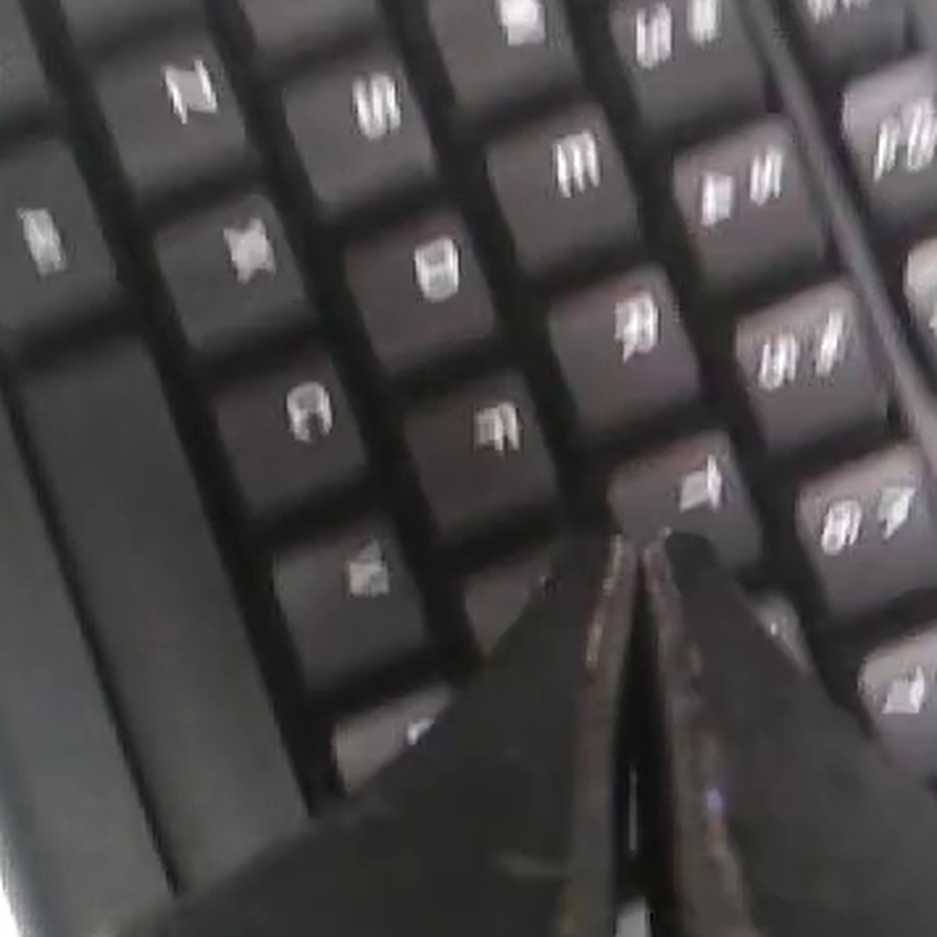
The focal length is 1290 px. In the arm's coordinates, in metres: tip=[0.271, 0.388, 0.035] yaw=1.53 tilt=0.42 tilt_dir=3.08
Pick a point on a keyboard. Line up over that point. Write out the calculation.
Keyboard: at (364, 175)
Spot straight below the gripper: (627, 647)
Error right in the image ≈ -0.031 m
Error up in the image ≈ 0.054 m
Image right, in the arm's axes = (cos(yaw), sin(yaw)) = (cos(1.53), sin(1.53)) = (0.041, 0.999)
Image up, in the arm's axes = (-sin(yaw), cos(yaw)) = (-0.999, 0.041)
Move = error right × image right + error up × image up = -0.031 × (0.041, 0.999) + 0.054 × (-0.999, 0.041) = (-0.055, -0.029) m
New position = tip + move = (0.271, 0.388) + (-0.055, -0.029) = (0.216, 0.359) m
Distance to move = √((-0.055)² + (-0.029)²) = 0.062 m
Already lined up (within 0.02 m)? 0.062 ≥ 0.02, so no
